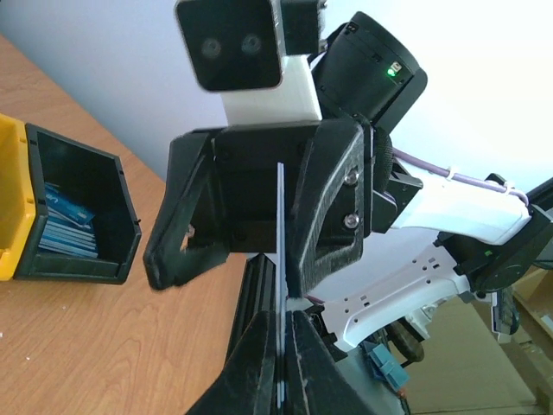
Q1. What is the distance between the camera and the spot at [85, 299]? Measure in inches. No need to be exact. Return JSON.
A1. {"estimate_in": 16}

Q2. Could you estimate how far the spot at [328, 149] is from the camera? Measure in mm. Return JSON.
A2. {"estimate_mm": 137}

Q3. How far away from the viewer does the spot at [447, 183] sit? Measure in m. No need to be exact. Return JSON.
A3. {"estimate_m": 0.32}

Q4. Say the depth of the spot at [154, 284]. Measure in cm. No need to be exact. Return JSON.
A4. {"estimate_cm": 11}

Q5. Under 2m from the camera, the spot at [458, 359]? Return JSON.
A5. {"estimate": false}

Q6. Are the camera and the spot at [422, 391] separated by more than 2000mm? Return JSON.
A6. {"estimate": true}

